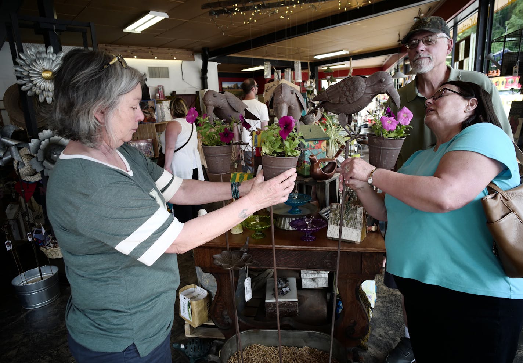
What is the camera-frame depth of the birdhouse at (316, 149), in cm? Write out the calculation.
Edges: (313, 124), (309, 176)
Physical size across the line of sight ≈ 35.6 cm
Apparent size = √((313 − 309)² + (176 − 124)²) = 52 px
Focal length ≈ 320 px
Distance = focal length × physical size / apparent size = 320 × 35.6 / 52 = 219.1 cm
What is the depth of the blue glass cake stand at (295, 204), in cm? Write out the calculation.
Edges: (285, 202), (309, 202)
Physical size across the line of sight ≈ 15.4 cm
Apparent size = 309 − 285 = 24 px
Distance = focal length × physical size / apparent size = 320 × 15.4 / 24 = 205.3 cm
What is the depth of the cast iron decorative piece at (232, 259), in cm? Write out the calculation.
Edges: (213, 260), (252, 260)
Physical size across the line of sight ≈ 17.8 cm
Apparent size = 252 − 213 = 39 px
Distance = focal length × physical size / apparent size = 320 × 17.8 / 39 = 146.1 cm
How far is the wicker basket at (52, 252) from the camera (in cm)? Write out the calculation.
Edges: (40, 250), (60, 250)
Physical size across the line of sight ≈ 21.8 cm
Apparent size = 60 − 40 = 20 px
Distance = focal length × physical size / apparent size = 320 × 21.8 / 20 = 348.8 cm
